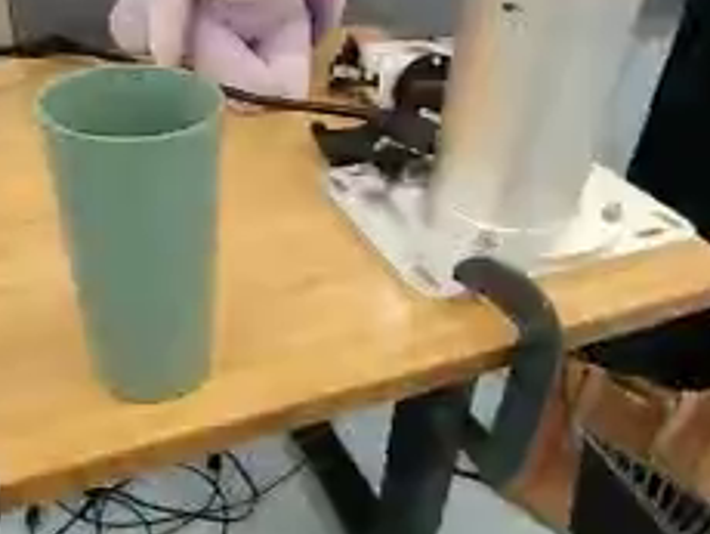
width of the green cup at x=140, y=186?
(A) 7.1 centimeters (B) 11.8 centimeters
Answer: A
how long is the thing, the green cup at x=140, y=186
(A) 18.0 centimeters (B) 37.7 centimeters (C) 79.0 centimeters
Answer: A
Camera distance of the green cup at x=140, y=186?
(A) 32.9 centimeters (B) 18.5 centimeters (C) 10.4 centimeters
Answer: A
